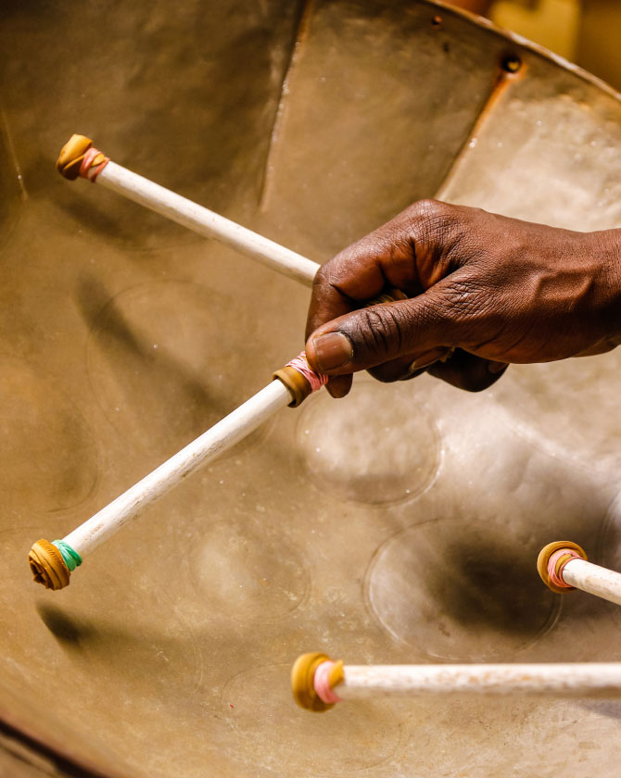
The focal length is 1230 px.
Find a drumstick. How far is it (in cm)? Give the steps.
Pixel: (170, 474)
Edges: (33, 574), (311, 371)
Size in pixels = √((311 − 33)² + (574 − 371)²) = 344 px
True size ≈ 14.6 cm
Depth = focal length × true size ÷ size in pixels = 1230 × 14.6 ÷ 344 = 52.2 cm
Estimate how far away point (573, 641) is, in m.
0.563
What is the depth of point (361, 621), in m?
0.579
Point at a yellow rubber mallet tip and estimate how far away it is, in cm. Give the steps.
Pixel: (308, 682)
Edges: (306, 654), (310, 709)
Size in pixels = √((310 − 306)² + (709 − 654)²) = 55 px
True size ≈ 2.0 cm
Depth = focal length × true size ÷ size in pixels = 1230 × 2.0 ÷ 55 = 44.7 cm
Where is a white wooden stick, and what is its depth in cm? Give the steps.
Pixel: (183, 211)
Edges: (62, 150), (314, 276)
Size in pixels = √((314 − 62)² + (276 − 150)²) = 282 px
True size ≈ 13.7 cm
Depth = focal length × true size ÷ size in pixels = 1230 × 13.7 ÷ 282 = 59.8 cm
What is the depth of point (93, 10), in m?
0.635
